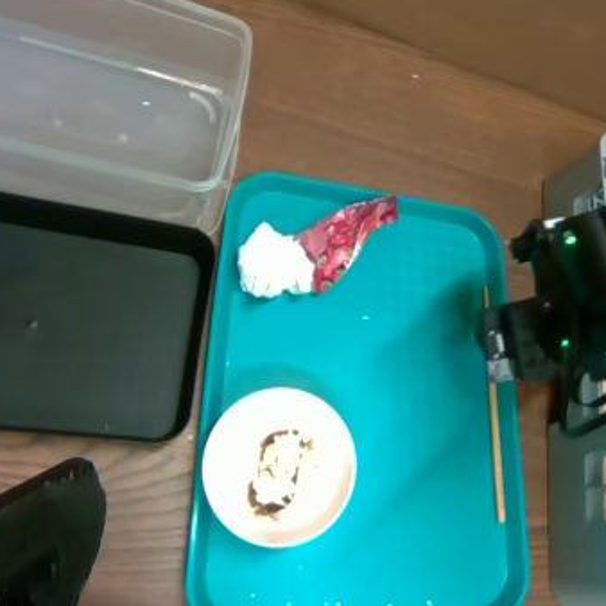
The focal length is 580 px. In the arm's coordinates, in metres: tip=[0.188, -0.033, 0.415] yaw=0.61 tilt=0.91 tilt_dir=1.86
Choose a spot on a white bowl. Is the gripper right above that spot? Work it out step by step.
White bowl: at (277, 409)
Where the gripper would land: (181, 518)
Offset right in the picture ≈ 0.063 m
Offset up in the picture ≈ 0.087 m
Picture right, in the arm's axes = (cos(yaw), sin(yaw)) = (cos(0.61), sin(0.61)) = (0.820, 0.573)
Picture up, in the arm's axes = (-sin(yaw), cos(yaw)) = (-0.573, 0.820)
Move = offset right · picture right + offset up · picture up = 0.063 · (0.820, 0.573) + 0.087 · (-0.573, 0.820) = (0.002, 0.107) m
New position = tip + move = (0.188, -0.033) + (0.002, 0.107) = (0.190, 0.074) m
Length of the move = √(0.002² + 0.107²) = 0.107 m
Lined up (within 0.02 m)? 0.107 ≥ 0.02, so no
